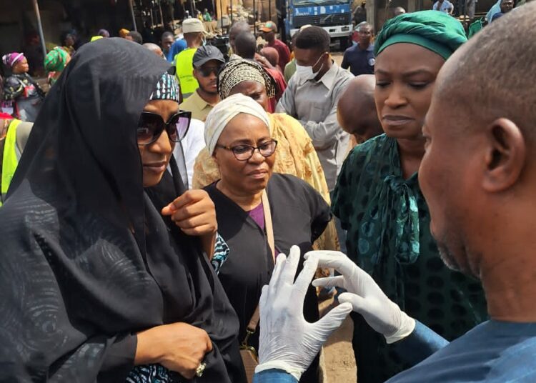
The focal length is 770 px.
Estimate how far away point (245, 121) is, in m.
2.061
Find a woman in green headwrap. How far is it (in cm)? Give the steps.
Location: (398, 194)
Edges: (398, 371), (407, 13)
Size in the image = sqrt((407 - 398)^2 + (371 - 13)^2) = 358 px
Physical size: about 80.3 cm
Depth = focal length * physical size / size in the image = 770 * 80.3 / 358 = 172.7 cm
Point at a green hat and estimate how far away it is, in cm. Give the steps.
Location: (423, 32)
Edges: (379, 32), (464, 33)
Size in the image = sqrt((464 - 379)^2 + (33 - 32)^2) = 85 px
Physical size: about 18.8 cm
Depth = focal length * physical size / size in the image = 770 * 18.8 / 85 = 170.3 cm
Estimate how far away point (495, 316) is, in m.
1.197
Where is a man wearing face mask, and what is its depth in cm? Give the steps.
Location: (319, 98)
Edges: (307, 28), (331, 189)
Size in the image = sqrt((331 - 307)^2 + (189 - 28)^2) = 163 px
Physical size: about 67.1 cm
Depth = focal length * physical size / size in the image = 770 * 67.1 / 163 = 317.0 cm
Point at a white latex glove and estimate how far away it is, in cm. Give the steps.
Location: (289, 319)
Edges: (289, 373), (295, 246)
Size in the image = sqrt((295 - 289)^2 + (373 - 246)^2) = 127 px
Physical size: about 24.4 cm
Depth = focal length * physical size / size in the image = 770 * 24.4 / 127 = 147.9 cm
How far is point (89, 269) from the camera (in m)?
1.492
